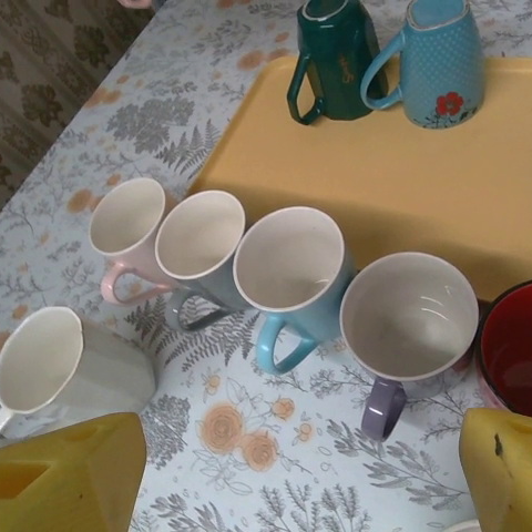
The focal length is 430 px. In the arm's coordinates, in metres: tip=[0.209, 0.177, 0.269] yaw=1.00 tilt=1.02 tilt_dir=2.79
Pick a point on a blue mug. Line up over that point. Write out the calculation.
Blue mug: pixel (440, 61)
Going straight down, the gripper lands at: (423, 493)
Offset right in the image ≈ 0.077 m
Offset up in the image ≈ 0.328 m
Image right, in the arm's axes = (cos(yaw), sin(yaw)) = (cos(1.00), sin(1.00)) = (0.540, 0.841)
Image up, in the arm's axes = (-sin(yaw), cos(yaw)) = (-0.841, 0.540)
Move = offset right * image right + offset up * image up = 0.077 * (0.540, 0.841) + 0.328 * (-0.841, 0.540) = (-0.234, 0.242) m
Goal = tip + move = (0.209, 0.177) + (-0.234, 0.242) = (-0.025, 0.419) m
Length of the move = sqrt((-0.234)^2 + 0.242^2) = 0.337 m
Already lined up (within 0.02 m)? 0.337 >= 0.02, so no
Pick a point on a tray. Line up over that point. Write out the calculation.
Tray: pixel (416, 177)
Going straight down, the gripper lands at: (423, 493)
Offset right in the image ≈ 0.038 m
Offset up in the image ≈ 0.270 m
Image right, in the arm's axes = (cos(yaw), sin(yaw)) = (cos(1.00), sin(1.00)) = (0.540, 0.841)
Image up, in the arm's axes = (-sin(yaw), cos(yaw)) = (-0.841, 0.540)
Move = offset right * image right + offset up * image up = 0.038 * (0.540, 0.841) + 0.270 * (-0.841, 0.540) = (-0.207, 0.178) m
Goal = tip + move = (0.209, 0.177) + (-0.207, 0.178) = (0.002, 0.355) m
Length of the move = sqrt((-0.207)^2 + 0.178^2) = 0.273 m
Already lined up (within 0.02 m)? 0.273 >= 0.02, so no
